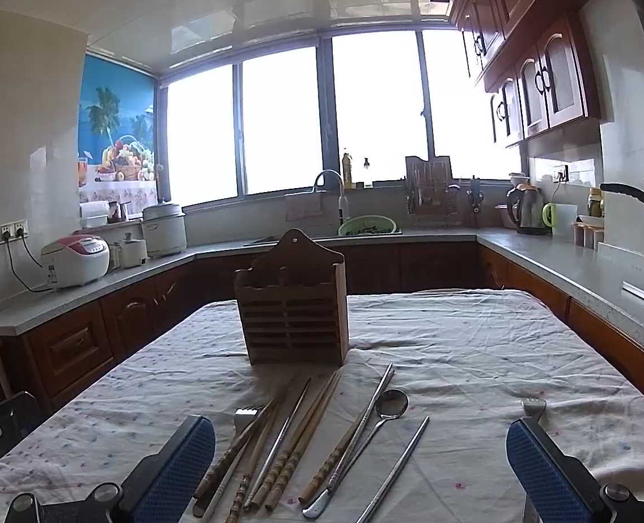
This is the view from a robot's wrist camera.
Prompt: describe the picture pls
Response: A gripper faces a cloth-covered table with loose cutlery and a wooden holder, in a kitchen with dark wood cabinets and big bright windows.

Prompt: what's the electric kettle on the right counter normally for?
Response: boiling water

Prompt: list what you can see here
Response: Chopsticks, forks, a spoon, a wooden holder, a tablecloth, a rice cooker, a kettle, a faucet, a green basket, cabinets and windows.

Prompt: Camera distance of the wooden utensil holder at <295, 304> (cm)?
Response: 46.6

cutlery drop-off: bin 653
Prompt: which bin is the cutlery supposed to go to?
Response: bin 653

